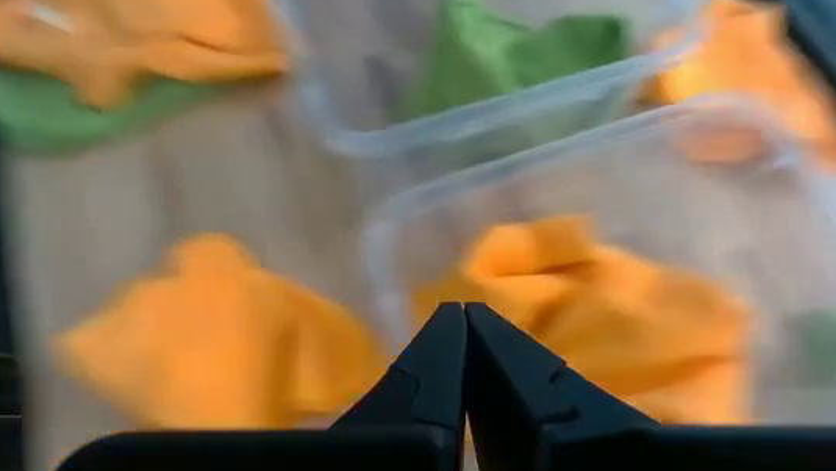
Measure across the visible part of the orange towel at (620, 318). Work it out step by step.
Physical size ≈ 15.4 cm
Edges: (468, 256), (744, 369)
Apparent size = √((744 − 468)² + (369 − 256)²) = 298 px
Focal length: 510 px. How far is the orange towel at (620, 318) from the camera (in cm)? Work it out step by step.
Depth = focal length × physical size ÷ apparent size = 510 × 15.4 ÷ 298 = 26.4 cm
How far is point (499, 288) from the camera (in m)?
0.289
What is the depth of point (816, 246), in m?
0.425
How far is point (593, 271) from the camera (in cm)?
29.7
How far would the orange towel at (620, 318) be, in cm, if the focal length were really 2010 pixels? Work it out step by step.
Depth = focal length × physical size ÷ apparent size = 2010 × 15.4 ÷ 298 = 103.9 cm
